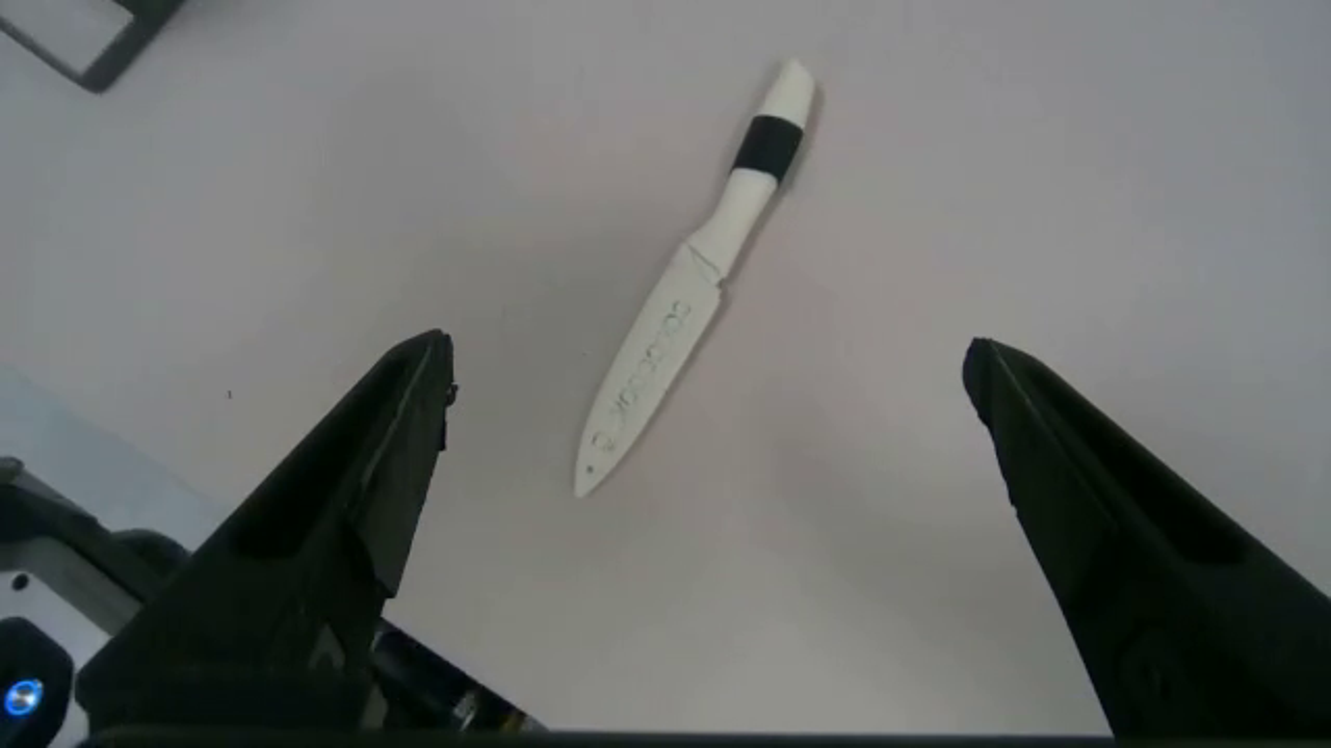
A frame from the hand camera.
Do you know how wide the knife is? 1.0 in.
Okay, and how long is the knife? 8.4 in.
